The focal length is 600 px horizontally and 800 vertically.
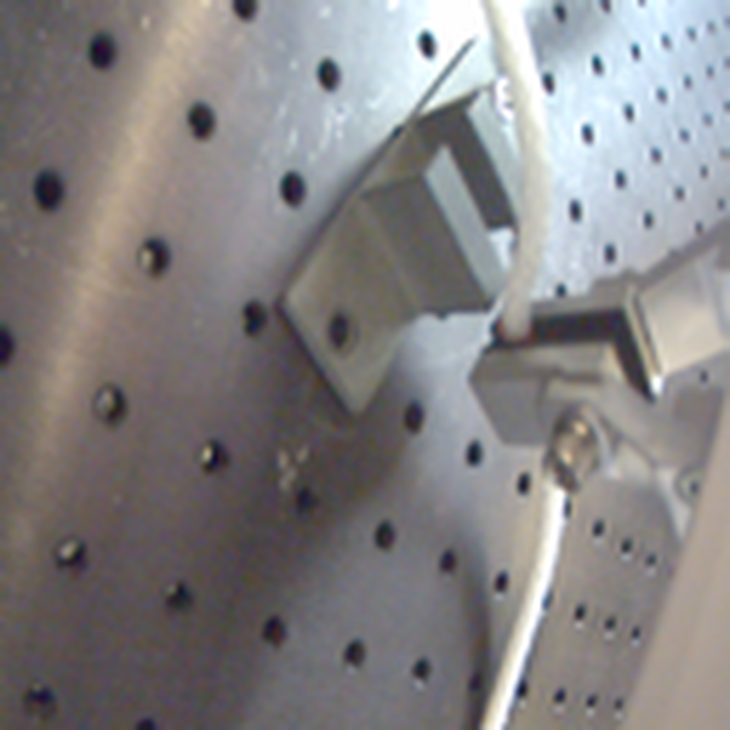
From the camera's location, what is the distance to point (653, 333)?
0.113 meters

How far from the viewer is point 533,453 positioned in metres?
0.184

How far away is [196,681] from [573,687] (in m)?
0.147

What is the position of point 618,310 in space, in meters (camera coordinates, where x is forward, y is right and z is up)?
(0.111, 0.049, 0.009)

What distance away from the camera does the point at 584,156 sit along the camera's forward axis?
7.81 inches

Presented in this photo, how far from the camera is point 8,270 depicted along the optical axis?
0.318 ft

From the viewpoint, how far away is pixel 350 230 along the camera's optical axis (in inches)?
5.44

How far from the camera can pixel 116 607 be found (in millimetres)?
110

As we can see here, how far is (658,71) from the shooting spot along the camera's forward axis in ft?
0.772

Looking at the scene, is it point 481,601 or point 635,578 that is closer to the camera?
point 481,601

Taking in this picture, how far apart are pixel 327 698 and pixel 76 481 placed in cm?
7.4

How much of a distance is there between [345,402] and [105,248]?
0.061 m

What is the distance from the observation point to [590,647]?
210 mm

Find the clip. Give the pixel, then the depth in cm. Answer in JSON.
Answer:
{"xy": [424, 236], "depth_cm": 13.1}

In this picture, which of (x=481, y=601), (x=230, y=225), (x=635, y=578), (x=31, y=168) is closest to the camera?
(x=31, y=168)

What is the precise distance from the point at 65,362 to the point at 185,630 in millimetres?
49

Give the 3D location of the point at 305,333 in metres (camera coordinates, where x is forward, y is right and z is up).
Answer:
(0.132, -0.014, 0.006)

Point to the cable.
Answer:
(533, 173)

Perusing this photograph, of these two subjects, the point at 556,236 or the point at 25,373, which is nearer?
the point at 25,373
